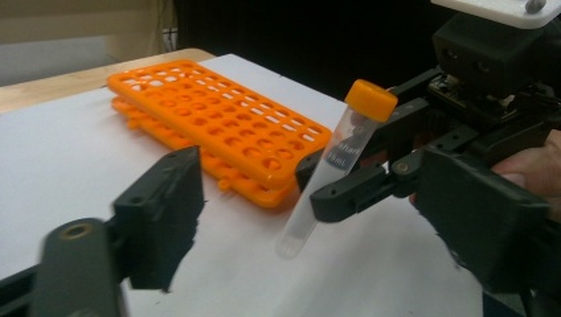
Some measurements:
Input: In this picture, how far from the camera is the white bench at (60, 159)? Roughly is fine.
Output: Around 28 centimeters.
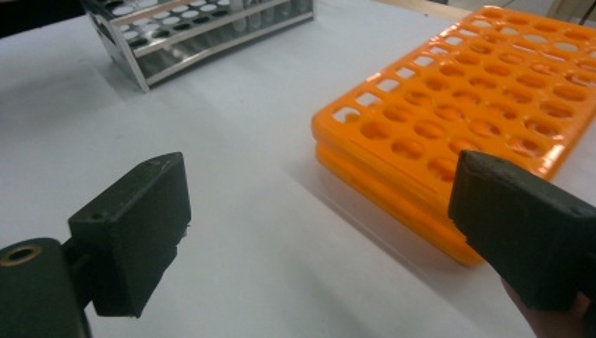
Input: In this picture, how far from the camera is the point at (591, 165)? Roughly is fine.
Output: Around 22 centimeters.
